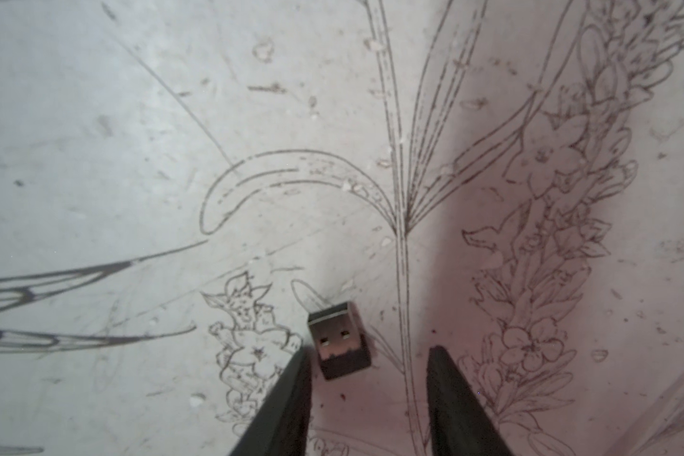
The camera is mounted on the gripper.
### What planar move lines the claw up with the wireless mouse receiver located at (340, 340), no forward motion in meters? Answer in JSON. Count right and up as positive.
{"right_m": -0.009, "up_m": 0.009}

### Depth reading at the wireless mouse receiver located at (340, 340) in meters? Answer in JSON.
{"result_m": 0.092}

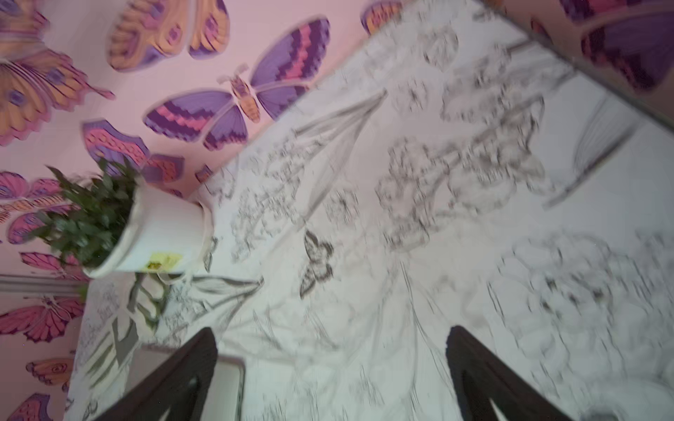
### What planar move lines the claw up with the laptop located at (229, 386), no forward motion in meters? Answer in JSON. Positive means right and up.
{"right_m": -0.151, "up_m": -0.285}

### Depth reading at the laptop located at (229, 386) in meters? Answer in JSON.
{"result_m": 0.345}

